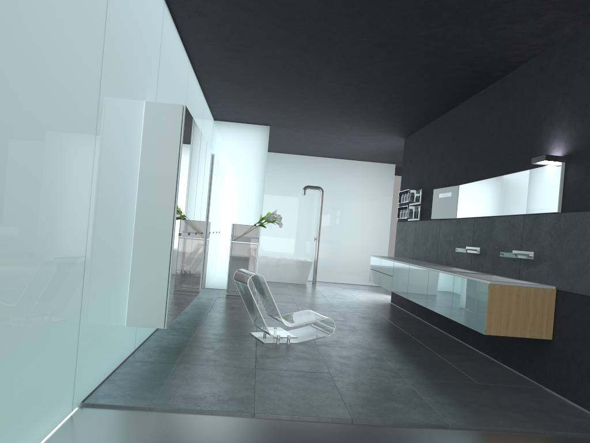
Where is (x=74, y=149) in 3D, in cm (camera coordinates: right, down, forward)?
(-141, -54, 328)

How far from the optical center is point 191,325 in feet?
23.5

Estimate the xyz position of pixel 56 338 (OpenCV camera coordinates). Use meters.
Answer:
(-1.52, 0.67, 3.24)

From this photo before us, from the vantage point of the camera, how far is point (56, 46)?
9.42 ft

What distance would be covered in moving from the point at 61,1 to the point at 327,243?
12944mm

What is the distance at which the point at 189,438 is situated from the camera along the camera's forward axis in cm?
341

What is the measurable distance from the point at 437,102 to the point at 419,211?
94.5 inches

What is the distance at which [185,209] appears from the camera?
564cm

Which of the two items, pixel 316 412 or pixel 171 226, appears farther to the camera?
pixel 171 226

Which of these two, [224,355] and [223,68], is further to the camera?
[223,68]

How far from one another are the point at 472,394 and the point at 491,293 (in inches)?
41.4

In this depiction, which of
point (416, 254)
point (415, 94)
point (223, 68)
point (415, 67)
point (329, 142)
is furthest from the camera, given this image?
point (329, 142)

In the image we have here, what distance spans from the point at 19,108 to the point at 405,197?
29.0 feet

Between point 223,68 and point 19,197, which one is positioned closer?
point 19,197

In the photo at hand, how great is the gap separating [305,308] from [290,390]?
5.15 metres

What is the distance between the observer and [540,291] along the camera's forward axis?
534 cm

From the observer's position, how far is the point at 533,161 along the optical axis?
566 cm

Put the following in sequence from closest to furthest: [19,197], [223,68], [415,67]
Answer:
[19,197] < [415,67] < [223,68]

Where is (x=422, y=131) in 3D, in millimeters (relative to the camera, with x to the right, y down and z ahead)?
(2616, -2077, 10472)

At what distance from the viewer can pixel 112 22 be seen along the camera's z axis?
381 centimetres

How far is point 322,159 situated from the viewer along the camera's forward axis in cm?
1551

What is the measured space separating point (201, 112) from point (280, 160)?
6.28 m

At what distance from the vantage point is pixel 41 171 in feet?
9.24
